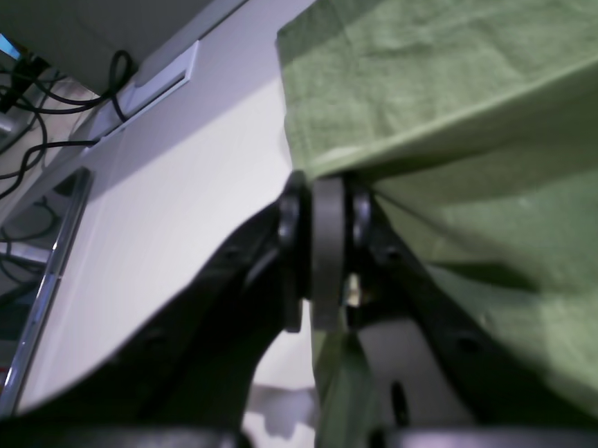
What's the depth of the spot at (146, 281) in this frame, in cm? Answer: 30.7 centimeters or so.
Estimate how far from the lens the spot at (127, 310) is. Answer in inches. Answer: About 12.1 inches.
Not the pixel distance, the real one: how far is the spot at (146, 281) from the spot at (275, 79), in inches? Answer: It comes to 7.6 inches.
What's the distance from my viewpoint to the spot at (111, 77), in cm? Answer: Depth: 50.2 centimeters.
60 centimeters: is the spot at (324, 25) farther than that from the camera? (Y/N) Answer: N.
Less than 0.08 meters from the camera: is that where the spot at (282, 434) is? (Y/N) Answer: N.
